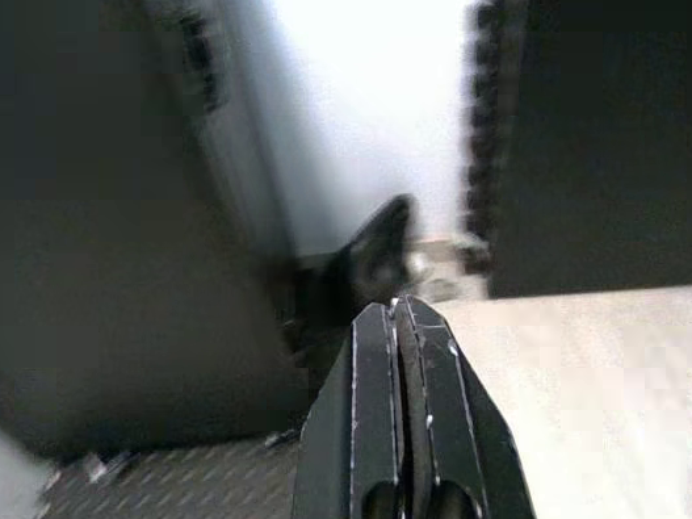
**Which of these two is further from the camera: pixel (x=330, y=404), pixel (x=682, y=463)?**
Pixel (x=682, y=463)

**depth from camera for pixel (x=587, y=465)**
82.9 centimetres

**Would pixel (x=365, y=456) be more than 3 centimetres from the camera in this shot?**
Yes

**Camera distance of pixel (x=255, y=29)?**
81.6 centimetres

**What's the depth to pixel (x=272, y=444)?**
90.5 centimetres

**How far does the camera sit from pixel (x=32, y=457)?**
88.9 centimetres

